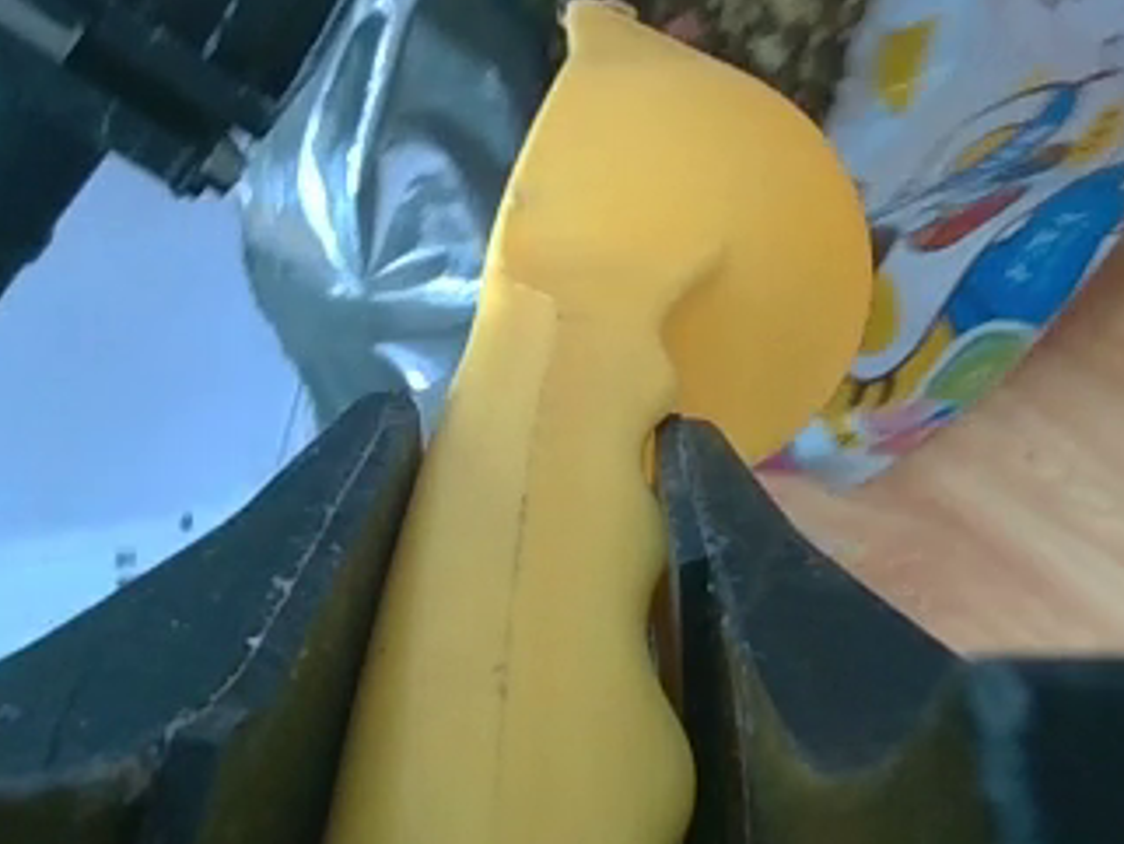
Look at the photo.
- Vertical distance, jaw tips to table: 0.340 metres
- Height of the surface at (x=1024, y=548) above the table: 0.000 metres
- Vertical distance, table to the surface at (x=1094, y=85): 0.090 metres
